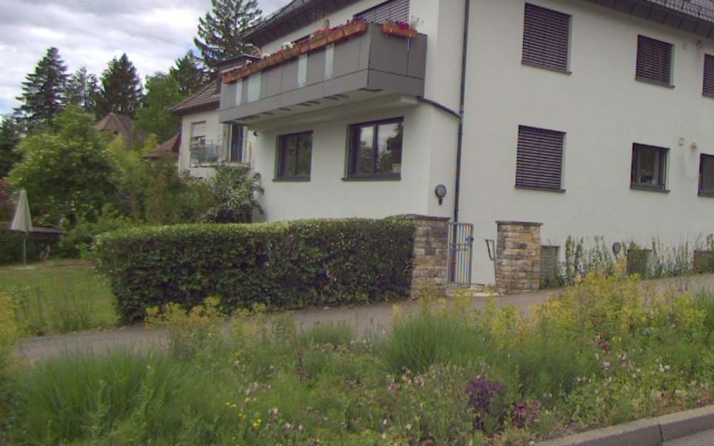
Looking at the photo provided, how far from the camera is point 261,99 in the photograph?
63.1 ft

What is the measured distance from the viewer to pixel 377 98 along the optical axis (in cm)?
1580

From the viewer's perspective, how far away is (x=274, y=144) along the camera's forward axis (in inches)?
884

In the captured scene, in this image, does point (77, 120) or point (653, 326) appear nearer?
point (653, 326)

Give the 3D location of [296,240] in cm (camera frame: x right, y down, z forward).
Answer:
(-83, 23, 981)

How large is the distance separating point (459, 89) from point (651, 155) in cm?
728

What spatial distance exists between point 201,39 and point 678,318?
261 feet

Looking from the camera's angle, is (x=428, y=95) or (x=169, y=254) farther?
(x=428, y=95)

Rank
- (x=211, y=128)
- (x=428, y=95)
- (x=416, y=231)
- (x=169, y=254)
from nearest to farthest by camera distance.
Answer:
1. (x=169, y=254)
2. (x=416, y=231)
3. (x=428, y=95)
4. (x=211, y=128)

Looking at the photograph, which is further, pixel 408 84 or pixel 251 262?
pixel 408 84

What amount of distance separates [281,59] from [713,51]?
12.6m

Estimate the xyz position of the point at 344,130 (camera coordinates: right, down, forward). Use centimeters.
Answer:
(-29, -233, 1817)

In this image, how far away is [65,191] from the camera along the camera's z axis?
75.3 ft

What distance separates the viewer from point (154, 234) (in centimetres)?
904

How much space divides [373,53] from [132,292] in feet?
24.6

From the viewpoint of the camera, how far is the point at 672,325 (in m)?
6.07

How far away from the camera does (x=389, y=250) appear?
412 inches

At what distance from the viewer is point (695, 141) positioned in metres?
19.0

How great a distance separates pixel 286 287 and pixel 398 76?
6.48 m

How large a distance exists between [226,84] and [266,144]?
2.21 m

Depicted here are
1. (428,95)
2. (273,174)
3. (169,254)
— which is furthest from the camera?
(273,174)

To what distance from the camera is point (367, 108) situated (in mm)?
16899

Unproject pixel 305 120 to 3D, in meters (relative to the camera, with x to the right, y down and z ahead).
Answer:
(-1.45, -2.85, 20.15)
